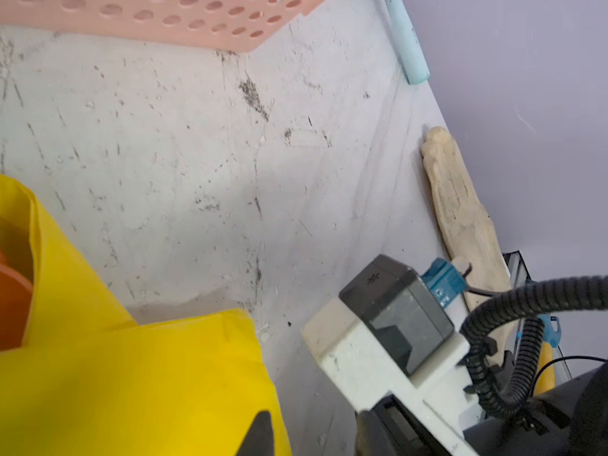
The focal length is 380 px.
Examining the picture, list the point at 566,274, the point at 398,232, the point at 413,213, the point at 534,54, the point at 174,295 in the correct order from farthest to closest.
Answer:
the point at 566,274 → the point at 534,54 → the point at 413,213 → the point at 398,232 → the point at 174,295

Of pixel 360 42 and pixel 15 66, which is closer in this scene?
pixel 15 66

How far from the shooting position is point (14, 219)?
0.138 m

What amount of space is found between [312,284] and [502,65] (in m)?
0.453

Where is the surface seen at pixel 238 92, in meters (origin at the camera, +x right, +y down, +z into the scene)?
(-0.041, -0.079, 0.237)

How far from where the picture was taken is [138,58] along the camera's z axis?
193 mm

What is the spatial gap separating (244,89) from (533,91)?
45.0 cm

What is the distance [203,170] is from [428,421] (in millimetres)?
151

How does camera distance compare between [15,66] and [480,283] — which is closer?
[15,66]

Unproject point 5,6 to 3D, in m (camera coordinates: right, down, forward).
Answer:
(-0.108, -0.076, 0.141)

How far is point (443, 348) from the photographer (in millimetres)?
135

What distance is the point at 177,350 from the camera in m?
0.153

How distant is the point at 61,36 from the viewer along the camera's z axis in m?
0.168

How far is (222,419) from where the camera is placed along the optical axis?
0.156m

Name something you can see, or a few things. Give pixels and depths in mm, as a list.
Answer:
- table [169,149]: 192 mm
- folded paper napkin [52,411]: 121 mm

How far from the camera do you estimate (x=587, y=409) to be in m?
0.153

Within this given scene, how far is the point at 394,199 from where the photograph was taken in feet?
1.143

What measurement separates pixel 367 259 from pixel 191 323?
0.162 meters
